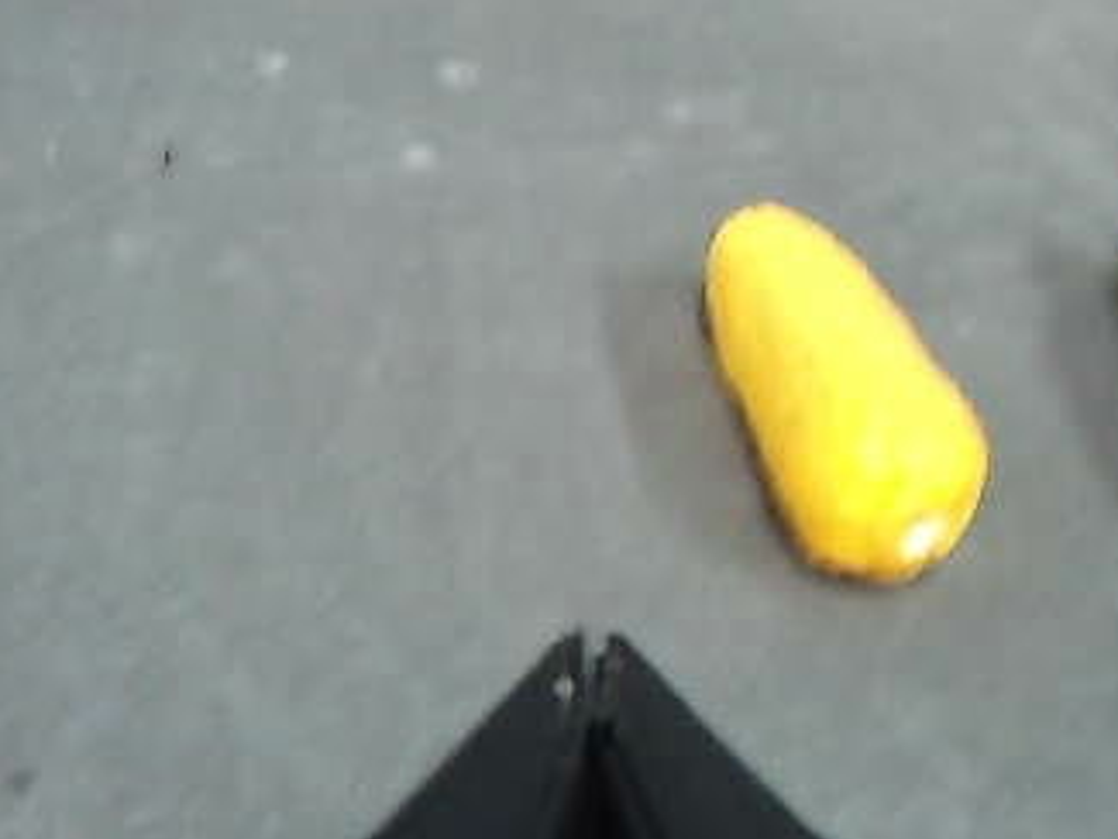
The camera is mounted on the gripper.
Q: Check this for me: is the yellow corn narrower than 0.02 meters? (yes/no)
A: no
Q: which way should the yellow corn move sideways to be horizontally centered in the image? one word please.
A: left
